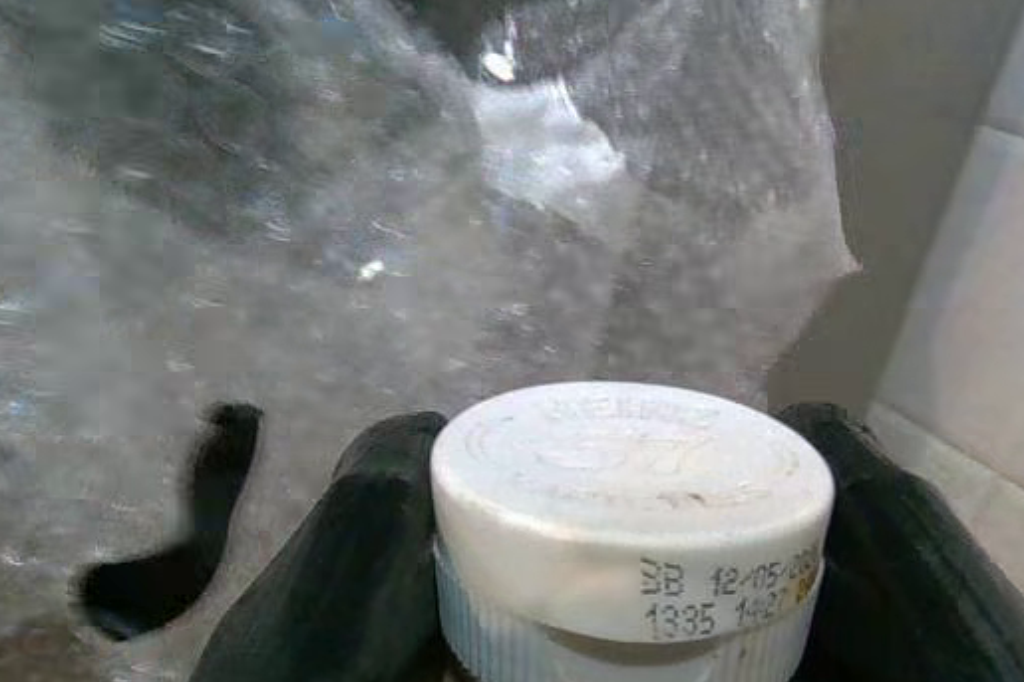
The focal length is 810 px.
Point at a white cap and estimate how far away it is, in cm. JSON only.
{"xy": [631, 527], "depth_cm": 6.0}
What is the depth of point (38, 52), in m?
0.11
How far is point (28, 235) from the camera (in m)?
0.12
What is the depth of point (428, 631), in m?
0.07
